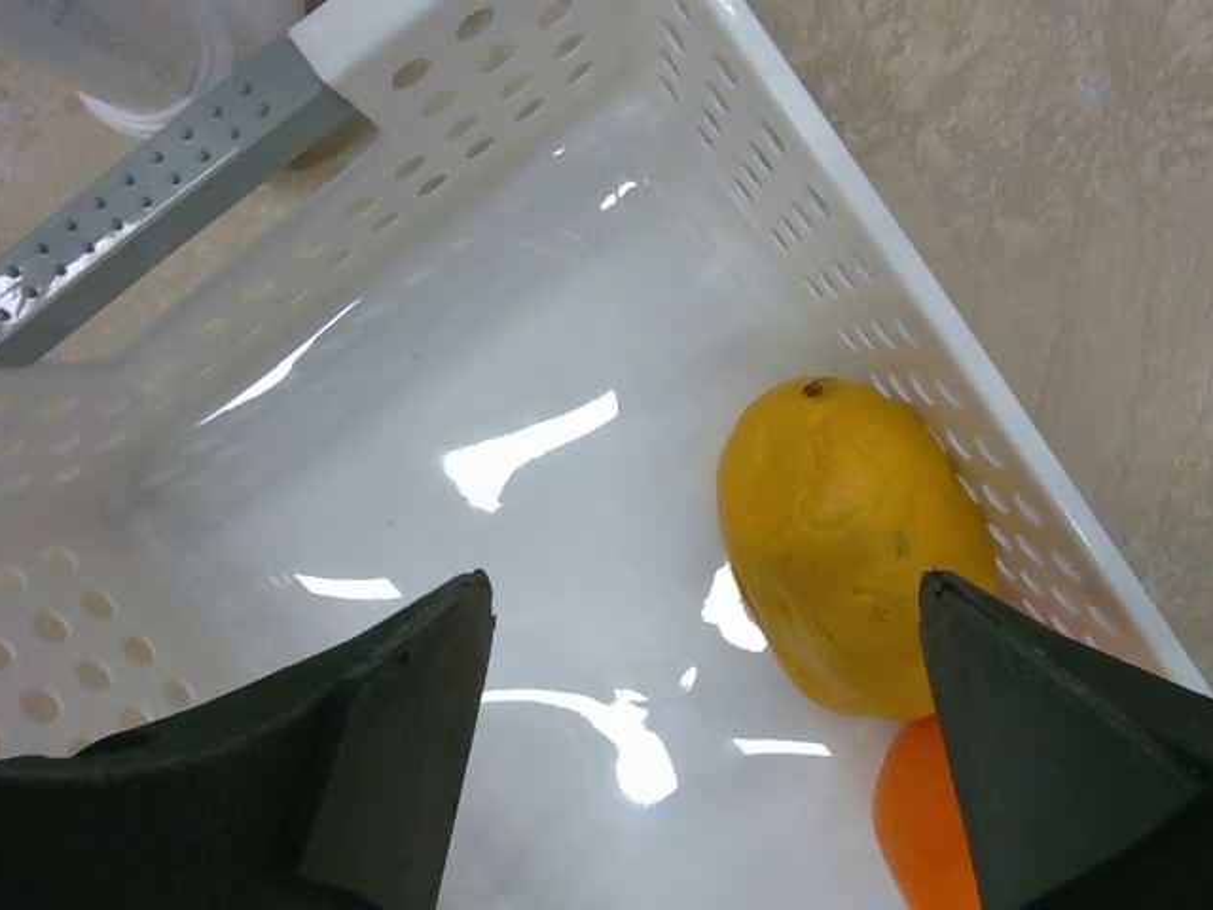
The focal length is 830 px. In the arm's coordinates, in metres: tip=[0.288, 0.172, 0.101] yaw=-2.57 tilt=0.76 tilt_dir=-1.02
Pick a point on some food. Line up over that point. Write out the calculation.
Food: at (850, 512)
Going straight down, the gripper lands at: (703, 542)
Offset right in the image ≈ 0.030 m
Offset up in the image ≈ 0.015 m
Image right, in the arm's axes = (cos(yaw), sin(yaw)) = (cos(-2.57), sin(-2.57)) = (-0.841, -0.541)
Image up, in the arm's axes = (-sin(yaw), cos(yaw)) = (0.541, -0.841)
Move = offset right · image right + offset up · image up = 0.030 · (-0.841, -0.541) + 0.015 · (0.541, -0.841) = (-0.017, -0.029) m
Goal = tip + move = (0.288, 0.172) + (-0.017, -0.029) = (0.271, 0.143) m
Length of the move = √((-0.017)² + (-0.029)²) = 0.034 m
Already lined up (within 0.02 m)? 0.034 ≥ 0.02, so no
